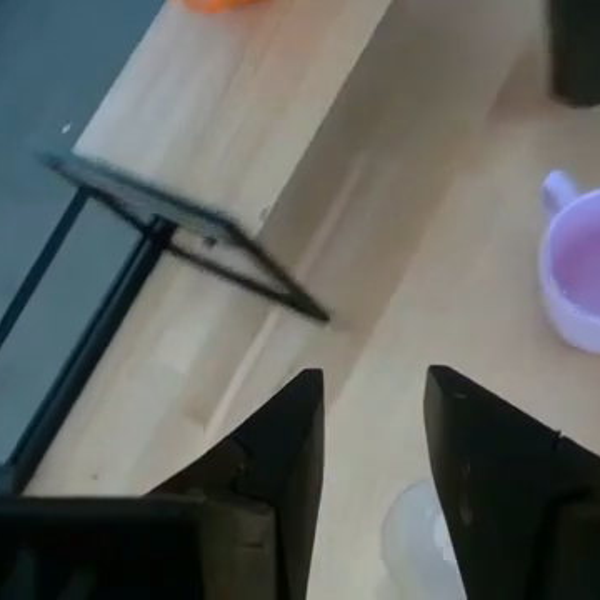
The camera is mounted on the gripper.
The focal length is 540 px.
What left/right and up/down correction puts the black cup located at (597, 27) dead ahead of the jaws, in inches?
Answer:
6.9 inches right, 4.2 inches up
For this image, determine the depth of the black cup located at (597, 27). I need it in inches.
Answer:
13.8 inches
